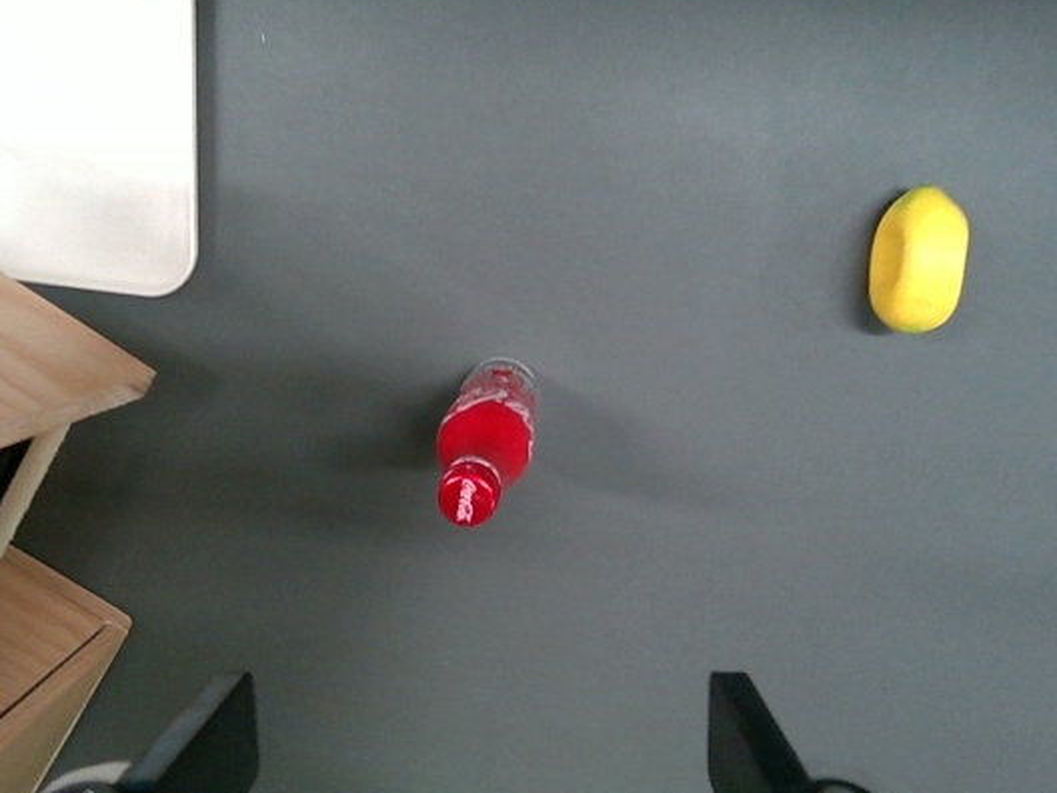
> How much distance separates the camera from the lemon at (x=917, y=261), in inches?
That's 17.6 in.
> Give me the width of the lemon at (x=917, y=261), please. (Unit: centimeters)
I'd say 5.4 cm.
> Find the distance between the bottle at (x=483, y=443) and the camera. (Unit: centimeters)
That's 38.9 cm.
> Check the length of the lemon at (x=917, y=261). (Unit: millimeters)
I'd put the lemon at (x=917, y=261) at 88 mm.
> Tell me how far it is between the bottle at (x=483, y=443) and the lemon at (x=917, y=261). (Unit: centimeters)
It comes to 27.7 cm.
